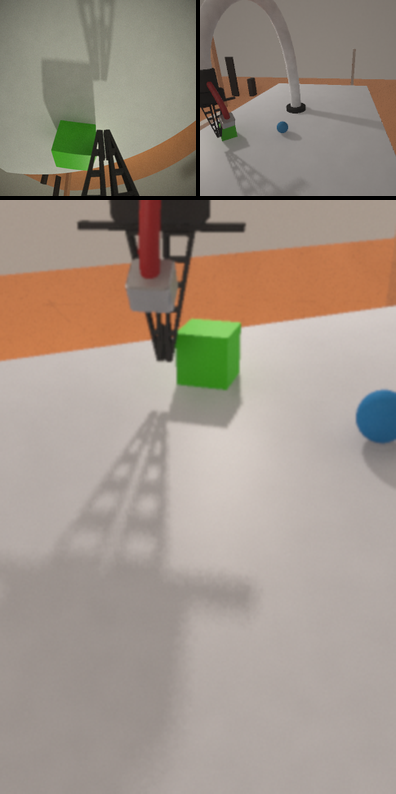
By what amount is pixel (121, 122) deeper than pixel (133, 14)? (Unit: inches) Pixel (121, 122) is more remote from the camera than pixel (133, 14) by 2.6 inches.
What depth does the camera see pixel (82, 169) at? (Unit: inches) From the viewpoint of this photo, pixel (82, 169) is 4.6 inches away.
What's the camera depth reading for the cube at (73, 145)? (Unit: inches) The distance from the camera to the cube at (73, 145) is 4.1 inches.
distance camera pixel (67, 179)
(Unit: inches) Judging by eye, pixel (67, 179) is 73.2 inches from the camera.
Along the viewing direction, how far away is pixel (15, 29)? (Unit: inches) From where the picture was taken, pixel (15, 29) is about 2.7 inches away.
